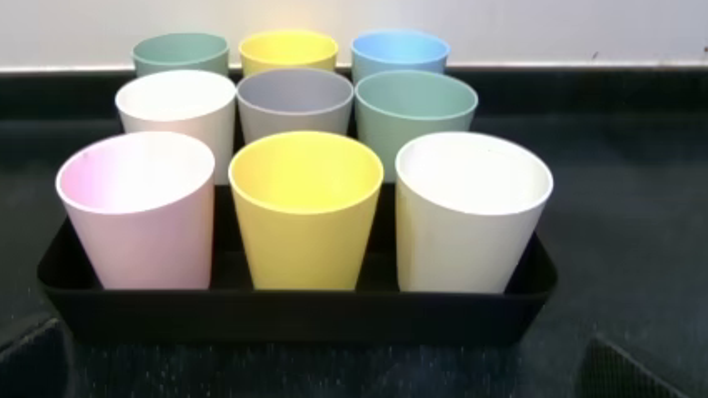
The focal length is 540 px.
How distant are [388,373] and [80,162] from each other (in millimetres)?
187

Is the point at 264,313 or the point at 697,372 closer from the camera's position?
the point at 264,313

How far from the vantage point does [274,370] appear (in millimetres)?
272

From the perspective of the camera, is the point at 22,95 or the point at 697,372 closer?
the point at 697,372

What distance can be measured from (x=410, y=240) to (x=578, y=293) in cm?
12.7

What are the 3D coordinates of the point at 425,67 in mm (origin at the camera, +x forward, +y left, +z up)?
(397, -50, 95)

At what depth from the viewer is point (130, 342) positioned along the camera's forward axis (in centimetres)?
27.5

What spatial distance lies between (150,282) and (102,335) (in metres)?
0.045

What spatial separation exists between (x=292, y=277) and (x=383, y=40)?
0.808ft

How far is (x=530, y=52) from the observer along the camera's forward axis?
1.643ft

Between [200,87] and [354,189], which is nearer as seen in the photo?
[354,189]

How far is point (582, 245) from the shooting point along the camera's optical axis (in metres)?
0.376

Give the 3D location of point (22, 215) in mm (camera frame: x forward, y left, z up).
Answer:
(358, 235, -12)

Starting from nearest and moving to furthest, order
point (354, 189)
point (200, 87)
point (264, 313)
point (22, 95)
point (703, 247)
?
1. point (264, 313)
2. point (354, 189)
3. point (200, 87)
4. point (703, 247)
5. point (22, 95)

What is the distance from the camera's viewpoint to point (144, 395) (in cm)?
25.3

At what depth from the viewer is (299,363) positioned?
27.7 cm

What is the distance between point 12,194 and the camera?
37.8 centimetres

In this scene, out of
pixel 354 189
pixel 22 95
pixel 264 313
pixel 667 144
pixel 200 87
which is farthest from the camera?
pixel 667 144

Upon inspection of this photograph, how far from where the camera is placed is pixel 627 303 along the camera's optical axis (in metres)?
0.331

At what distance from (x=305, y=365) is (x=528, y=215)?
13.1cm

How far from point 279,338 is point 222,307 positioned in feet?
0.127

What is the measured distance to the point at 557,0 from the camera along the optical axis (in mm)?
479

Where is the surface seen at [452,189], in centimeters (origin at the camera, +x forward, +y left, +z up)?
(30.5, -5.3, 0.6)
